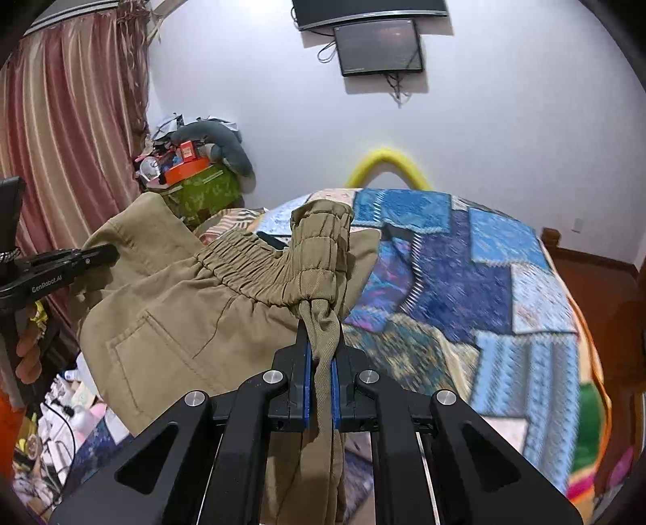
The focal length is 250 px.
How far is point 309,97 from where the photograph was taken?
3.769 feet

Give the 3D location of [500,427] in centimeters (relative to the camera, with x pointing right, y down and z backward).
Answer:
(22.0, 19.0, -18.9)

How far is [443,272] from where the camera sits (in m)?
0.428

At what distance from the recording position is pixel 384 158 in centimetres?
120.6

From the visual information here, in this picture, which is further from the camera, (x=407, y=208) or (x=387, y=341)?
(x=407, y=208)

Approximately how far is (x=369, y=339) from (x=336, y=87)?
1288 mm

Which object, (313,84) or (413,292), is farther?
(313,84)

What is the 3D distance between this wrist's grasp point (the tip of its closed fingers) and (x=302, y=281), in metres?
0.031

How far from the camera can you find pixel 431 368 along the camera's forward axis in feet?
0.857

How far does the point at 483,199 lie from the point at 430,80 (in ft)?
2.286

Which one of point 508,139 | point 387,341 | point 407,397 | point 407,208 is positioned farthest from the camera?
point 508,139

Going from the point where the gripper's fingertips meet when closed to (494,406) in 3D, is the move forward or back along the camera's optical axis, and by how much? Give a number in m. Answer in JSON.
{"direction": "forward", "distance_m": 0.089}

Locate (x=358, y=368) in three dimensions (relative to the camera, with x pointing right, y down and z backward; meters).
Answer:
(0.016, 0.038, -0.088)

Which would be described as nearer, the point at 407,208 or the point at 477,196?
the point at 407,208

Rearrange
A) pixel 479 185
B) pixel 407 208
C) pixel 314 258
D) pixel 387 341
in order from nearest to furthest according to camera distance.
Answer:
pixel 314 258, pixel 387 341, pixel 407 208, pixel 479 185

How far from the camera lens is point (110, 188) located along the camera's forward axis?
1188mm

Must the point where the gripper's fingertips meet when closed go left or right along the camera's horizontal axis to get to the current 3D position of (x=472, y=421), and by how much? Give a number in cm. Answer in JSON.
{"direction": "right", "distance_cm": 4.4}

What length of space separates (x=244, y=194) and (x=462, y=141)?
1.471 m

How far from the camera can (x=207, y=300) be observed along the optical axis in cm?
16.6

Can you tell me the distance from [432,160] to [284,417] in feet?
4.504

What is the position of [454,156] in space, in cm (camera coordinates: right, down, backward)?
(72.0, -57.8, -106.1)

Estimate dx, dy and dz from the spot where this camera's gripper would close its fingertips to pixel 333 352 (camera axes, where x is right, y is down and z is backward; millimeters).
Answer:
(7, -1, 29)

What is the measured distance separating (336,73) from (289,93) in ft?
0.989

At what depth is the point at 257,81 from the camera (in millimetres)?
1162

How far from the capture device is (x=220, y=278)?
182mm

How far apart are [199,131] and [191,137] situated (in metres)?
0.067

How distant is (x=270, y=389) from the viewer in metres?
0.071
